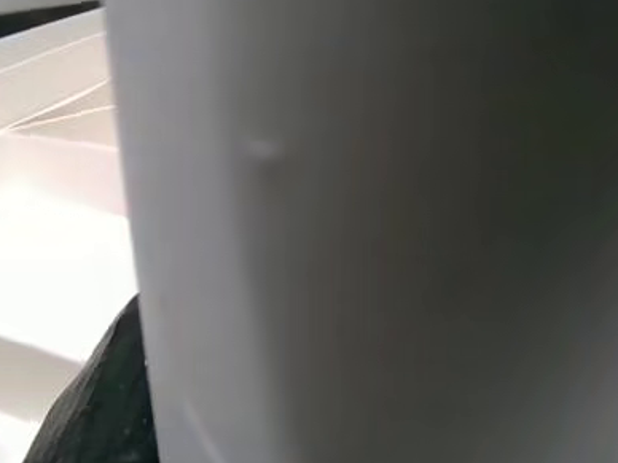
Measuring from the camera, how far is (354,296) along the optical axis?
0.06 meters

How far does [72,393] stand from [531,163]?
0.05 metres

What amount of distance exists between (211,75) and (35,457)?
0.141 ft

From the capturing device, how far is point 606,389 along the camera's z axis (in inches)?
2.33

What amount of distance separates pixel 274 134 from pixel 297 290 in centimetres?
1.4

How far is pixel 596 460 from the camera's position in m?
0.06

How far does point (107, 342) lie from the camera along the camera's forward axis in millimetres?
76

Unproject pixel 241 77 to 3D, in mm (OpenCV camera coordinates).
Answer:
(-6, -13, 53)

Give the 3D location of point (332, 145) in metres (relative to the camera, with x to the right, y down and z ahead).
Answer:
(0.002, -0.007, 0.052)

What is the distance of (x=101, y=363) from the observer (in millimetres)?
74

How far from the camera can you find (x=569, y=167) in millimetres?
51

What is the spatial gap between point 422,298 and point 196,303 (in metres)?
0.02

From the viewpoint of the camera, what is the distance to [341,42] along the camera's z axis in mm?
49

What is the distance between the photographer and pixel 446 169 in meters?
0.05

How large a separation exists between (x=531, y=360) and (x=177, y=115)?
0.125ft

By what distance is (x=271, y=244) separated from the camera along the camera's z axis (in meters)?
0.06

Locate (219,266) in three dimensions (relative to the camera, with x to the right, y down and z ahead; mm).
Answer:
(-8, 3, 60)
